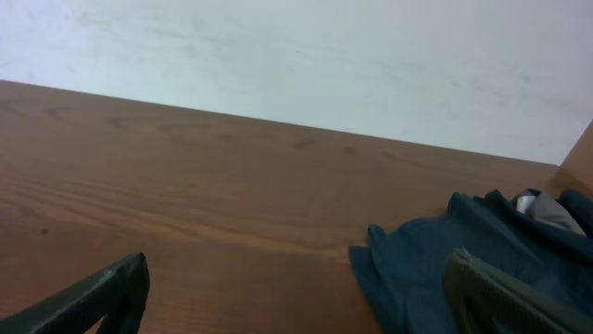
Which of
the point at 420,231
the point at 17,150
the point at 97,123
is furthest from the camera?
the point at 97,123

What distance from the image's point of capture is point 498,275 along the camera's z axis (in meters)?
0.074

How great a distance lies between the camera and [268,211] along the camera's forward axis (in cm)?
37.1

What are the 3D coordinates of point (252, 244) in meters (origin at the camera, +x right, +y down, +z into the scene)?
(-0.044, 0.084, 0.322)

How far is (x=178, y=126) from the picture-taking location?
52.9cm

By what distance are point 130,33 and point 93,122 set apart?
0.577 feet

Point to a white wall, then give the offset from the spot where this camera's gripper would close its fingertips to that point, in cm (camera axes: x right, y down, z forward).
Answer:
[296, 56], offset (0.6, -23.2, 44.6)

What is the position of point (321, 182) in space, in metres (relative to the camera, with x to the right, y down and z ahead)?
(0.040, 0.024, 0.441)

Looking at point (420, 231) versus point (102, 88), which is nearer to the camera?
point (420, 231)

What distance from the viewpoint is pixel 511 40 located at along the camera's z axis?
0.507 metres

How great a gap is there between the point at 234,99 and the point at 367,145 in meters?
0.270

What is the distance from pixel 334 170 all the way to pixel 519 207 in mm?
246

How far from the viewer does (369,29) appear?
1.679ft

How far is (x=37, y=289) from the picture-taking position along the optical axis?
0.816 feet

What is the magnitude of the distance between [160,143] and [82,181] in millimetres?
127

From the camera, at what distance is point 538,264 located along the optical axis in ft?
0.906

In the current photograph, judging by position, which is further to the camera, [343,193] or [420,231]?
[343,193]

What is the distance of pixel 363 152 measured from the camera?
1.776ft
